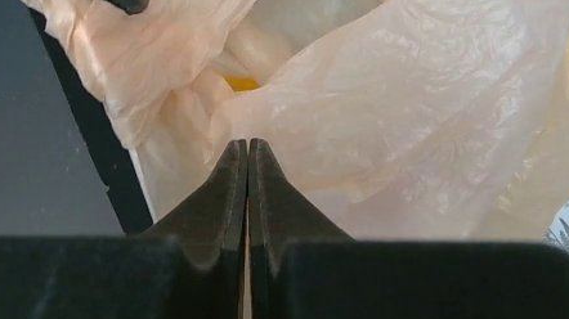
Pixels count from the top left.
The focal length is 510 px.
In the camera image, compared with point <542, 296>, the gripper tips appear higher.
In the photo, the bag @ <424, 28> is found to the right of the gripper.
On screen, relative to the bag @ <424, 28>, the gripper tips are lower.
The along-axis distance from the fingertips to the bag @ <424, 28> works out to 3.2 centimeters.
